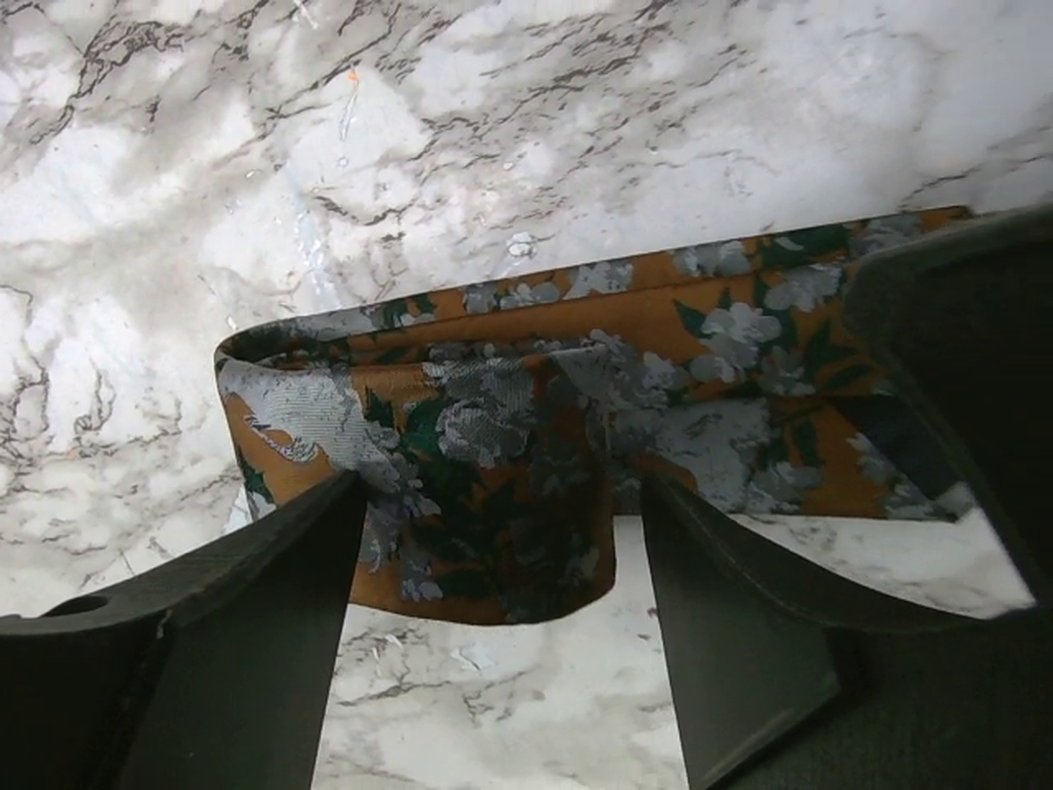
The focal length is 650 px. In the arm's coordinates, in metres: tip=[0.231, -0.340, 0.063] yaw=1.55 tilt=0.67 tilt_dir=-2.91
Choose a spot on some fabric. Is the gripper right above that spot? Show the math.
Fabric: pixel (502, 412)
Spot straight below the gripper: (502, 484)
Offset right in the picture ≈ 0.004 m
Offset up in the picture ≈ 0.021 m
Picture right, in the arm's axes = (cos(yaw), sin(yaw)) = (cos(1.55), sin(1.55)) = (0.021, 1.000)
Picture up, in the arm's axes = (-sin(yaw), cos(yaw)) = (-1.000, 0.021)
Move = offset right × picture right + offset up × picture up = 0.004 × (0.021, 1.000) + 0.021 × (-1.000, 0.021) = (-0.021, 0.004) m
Goal = tip + move = (0.231, -0.340) + (-0.021, 0.004) = (0.210, -0.336) m
Distance to move = √((-0.021)² + 0.004²) = 0.021 m
Lined up (within 0.02 m)? 0.021 ≥ 0.02, so no
